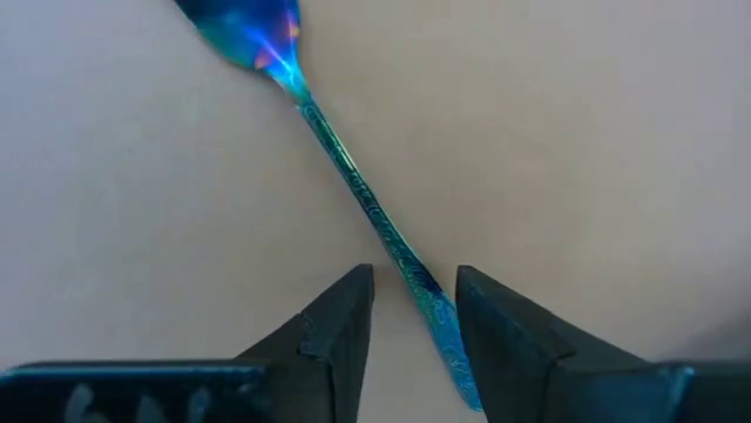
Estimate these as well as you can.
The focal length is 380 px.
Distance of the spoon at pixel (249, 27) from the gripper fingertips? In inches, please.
3.0 inches from the fingertips.
